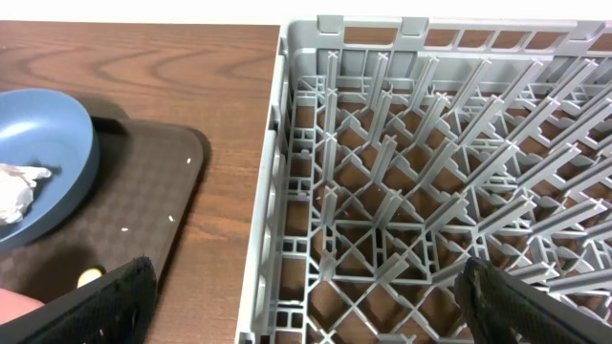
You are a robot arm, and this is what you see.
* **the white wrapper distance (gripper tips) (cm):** 38.5
